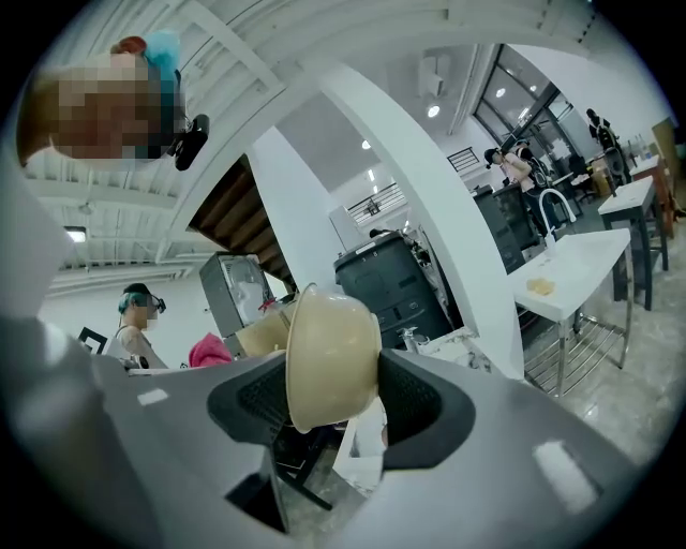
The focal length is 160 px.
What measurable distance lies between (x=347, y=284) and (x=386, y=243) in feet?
1.198

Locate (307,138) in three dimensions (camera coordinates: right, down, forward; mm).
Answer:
(-948, -3548, 3569)

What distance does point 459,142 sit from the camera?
3990mm

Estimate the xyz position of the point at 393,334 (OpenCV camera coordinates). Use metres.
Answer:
(0.332, 0.406, 0.982)

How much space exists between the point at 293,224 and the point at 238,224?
4.538ft

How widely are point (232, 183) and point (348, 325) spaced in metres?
2.132

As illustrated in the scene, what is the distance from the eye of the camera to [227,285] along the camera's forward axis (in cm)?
137.6

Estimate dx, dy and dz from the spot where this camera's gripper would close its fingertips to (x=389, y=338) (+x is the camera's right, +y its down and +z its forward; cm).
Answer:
(31.4, 38.5, 88.2)

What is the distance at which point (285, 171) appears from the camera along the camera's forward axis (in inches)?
63.09

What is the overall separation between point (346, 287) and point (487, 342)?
0.846m

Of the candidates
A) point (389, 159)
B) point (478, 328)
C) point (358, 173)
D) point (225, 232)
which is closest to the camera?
point (478, 328)

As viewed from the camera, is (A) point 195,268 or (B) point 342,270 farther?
(A) point 195,268

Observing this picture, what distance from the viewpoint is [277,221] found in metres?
1.077

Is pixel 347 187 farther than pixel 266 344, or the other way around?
pixel 347 187

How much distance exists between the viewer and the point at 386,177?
5.207 meters

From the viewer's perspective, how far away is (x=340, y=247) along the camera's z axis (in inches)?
83.19

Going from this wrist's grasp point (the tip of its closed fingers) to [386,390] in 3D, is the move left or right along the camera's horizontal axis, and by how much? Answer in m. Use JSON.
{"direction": "right", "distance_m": 0.033}

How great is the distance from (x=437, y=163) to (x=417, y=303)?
77.8 centimetres

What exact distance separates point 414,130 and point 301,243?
1.004 metres

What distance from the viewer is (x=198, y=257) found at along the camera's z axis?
2.159 metres

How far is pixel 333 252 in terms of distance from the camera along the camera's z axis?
178.3 cm

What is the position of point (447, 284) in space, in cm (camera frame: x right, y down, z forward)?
(85.9, 11.0, 118.7)

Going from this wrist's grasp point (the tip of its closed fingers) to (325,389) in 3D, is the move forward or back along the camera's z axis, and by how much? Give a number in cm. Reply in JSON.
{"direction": "back", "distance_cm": 3.2}

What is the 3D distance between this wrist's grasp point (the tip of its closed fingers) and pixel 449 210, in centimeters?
70.5

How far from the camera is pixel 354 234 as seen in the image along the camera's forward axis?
7.396 feet

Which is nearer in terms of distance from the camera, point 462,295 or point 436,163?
point 436,163

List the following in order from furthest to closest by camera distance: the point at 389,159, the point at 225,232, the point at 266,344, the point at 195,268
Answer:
the point at 195,268 → the point at 225,232 → the point at 266,344 → the point at 389,159
